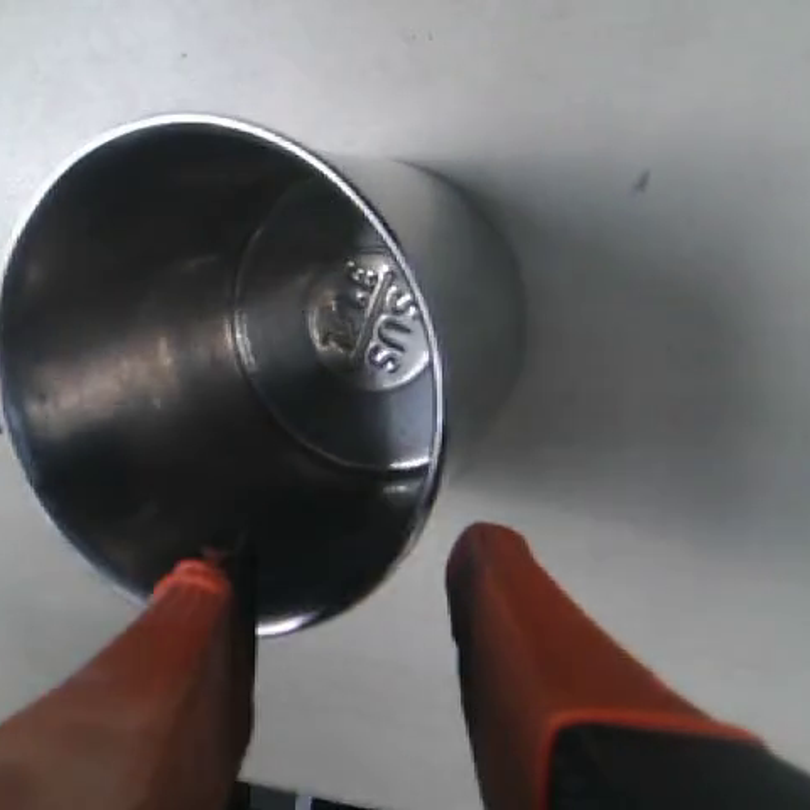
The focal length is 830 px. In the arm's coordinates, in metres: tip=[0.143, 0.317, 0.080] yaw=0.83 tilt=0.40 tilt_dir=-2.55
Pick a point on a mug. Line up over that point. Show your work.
Mug: at (218, 355)
Spot straight below the gripper: (496, 422)
Gap right in the picture ≈ -0.067 m
Gap up in the picture ≈ 0.012 m
Picture right, in the arm's axes = (cos(yaw), sin(yaw)) = (cos(0.83), sin(0.83)) = (0.675, 0.738)
Picture up, in the arm's axes = (-sin(yaw), cos(yaw)) = (-0.738, 0.675)
Move = gap right × picture right + gap up × picture up = -0.067 × (0.675, 0.738) + 0.012 × (-0.738, 0.675) = (-0.054, -0.041) m
New position = tip + move = (0.143, 0.317) + (-0.054, -0.041) = (0.089, 0.276) m
Length of the move = √((-0.054)² + (-0.041)²) = 0.068 m
Lined up before moving (within 0.02 m)? 0.068 ≥ 0.02, so no
